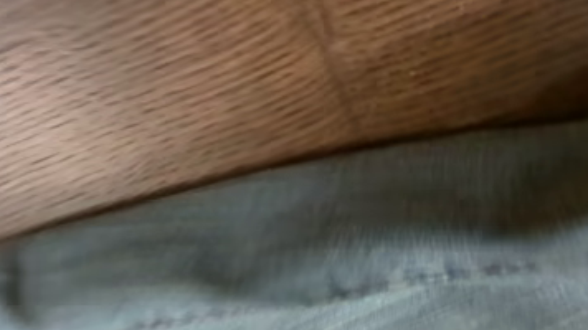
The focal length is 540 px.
<question>Quick one: depth of the point at [540, 223] (mm)?</question>
<answer>121 mm</answer>
<question>Could you tell me how far apart the point at [146, 30] and the flat shorts @ [341, 279] really are (mm)?</question>
<answer>75 mm</answer>
<question>What's the depth to the flat shorts @ [341, 279] (mm)?</question>
<answer>134 mm</answer>
<question>depth of the point at [157, 179]
In mm, please.</question>
<answer>135 mm</answer>
<question>Looking at this photo, what's the depth of the point at [527, 22] (mm)?</question>
<answer>113 mm</answer>
